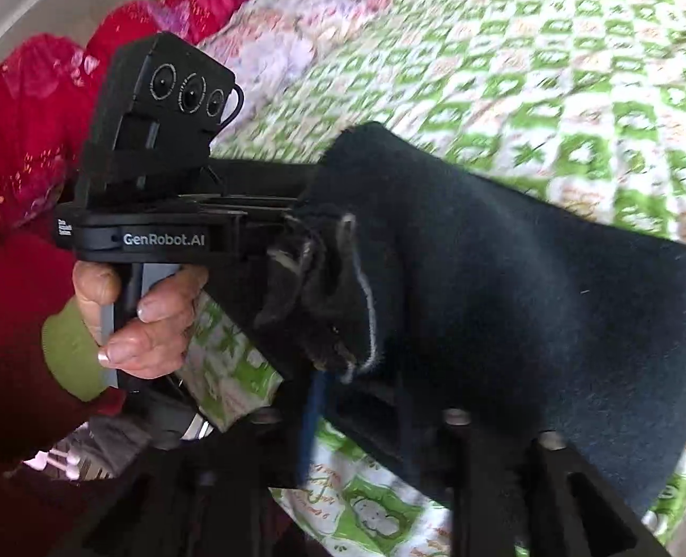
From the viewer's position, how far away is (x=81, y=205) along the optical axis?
112 millimetres

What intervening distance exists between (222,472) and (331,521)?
0.355 feet

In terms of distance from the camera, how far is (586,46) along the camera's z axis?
18.8 cm

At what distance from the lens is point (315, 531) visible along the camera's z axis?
13.8 cm

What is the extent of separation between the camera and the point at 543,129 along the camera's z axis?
17.9 cm

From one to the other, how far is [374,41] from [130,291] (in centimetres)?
47.6

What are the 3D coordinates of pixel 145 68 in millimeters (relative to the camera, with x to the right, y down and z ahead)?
(-85, -88, 97)

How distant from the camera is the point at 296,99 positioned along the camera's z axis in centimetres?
44.3

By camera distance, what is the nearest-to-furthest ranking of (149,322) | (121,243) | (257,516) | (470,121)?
(257,516), (121,243), (149,322), (470,121)

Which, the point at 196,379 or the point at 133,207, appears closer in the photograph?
the point at 133,207

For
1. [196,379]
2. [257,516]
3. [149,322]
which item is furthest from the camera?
[196,379]

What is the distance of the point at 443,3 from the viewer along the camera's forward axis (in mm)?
355

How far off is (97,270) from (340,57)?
0.476 meters

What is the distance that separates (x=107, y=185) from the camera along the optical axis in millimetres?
110

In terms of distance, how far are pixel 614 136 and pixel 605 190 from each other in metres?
0.054

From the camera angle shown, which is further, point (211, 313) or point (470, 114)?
point (211, 313)

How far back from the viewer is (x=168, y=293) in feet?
0.500

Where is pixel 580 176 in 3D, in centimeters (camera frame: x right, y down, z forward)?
(14.1, -6.0, 14.9)

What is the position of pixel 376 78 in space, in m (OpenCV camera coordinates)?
(0.040, -0.250, 0.351)

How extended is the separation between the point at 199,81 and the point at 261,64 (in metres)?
0.453

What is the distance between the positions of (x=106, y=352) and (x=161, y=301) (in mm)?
48

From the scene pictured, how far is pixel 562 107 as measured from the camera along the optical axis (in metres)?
0.178
